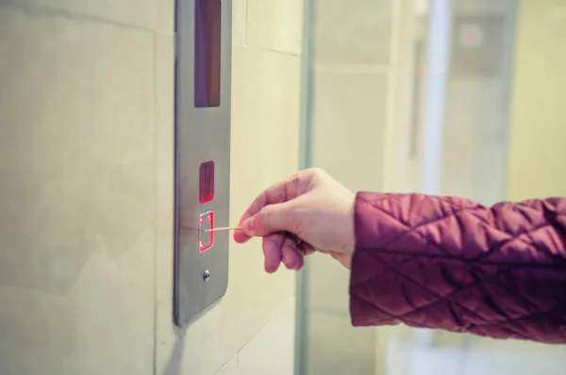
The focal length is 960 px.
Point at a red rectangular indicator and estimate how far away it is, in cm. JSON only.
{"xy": [206, 182], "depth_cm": 101.2}
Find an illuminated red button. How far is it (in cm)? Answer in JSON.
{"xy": [203, 232], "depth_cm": 101.4}
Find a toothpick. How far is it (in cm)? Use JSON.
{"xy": [224, 229], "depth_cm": 101.8}
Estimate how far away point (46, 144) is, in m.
0.771
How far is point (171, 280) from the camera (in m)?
0.955
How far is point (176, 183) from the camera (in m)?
0.945
